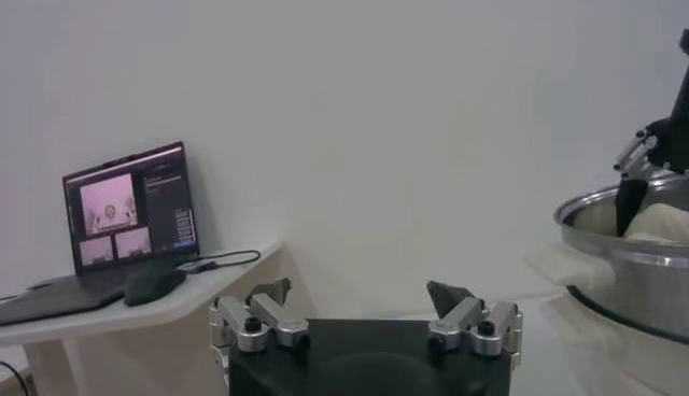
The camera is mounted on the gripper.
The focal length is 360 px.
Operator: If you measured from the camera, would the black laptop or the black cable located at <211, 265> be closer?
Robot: The black cable.
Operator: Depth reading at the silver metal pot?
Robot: 25.9 cm.
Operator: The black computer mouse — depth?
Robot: 52.0 cm.
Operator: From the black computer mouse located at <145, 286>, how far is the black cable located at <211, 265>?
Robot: 13.7 cm.
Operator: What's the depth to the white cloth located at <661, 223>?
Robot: 38.2 cm.
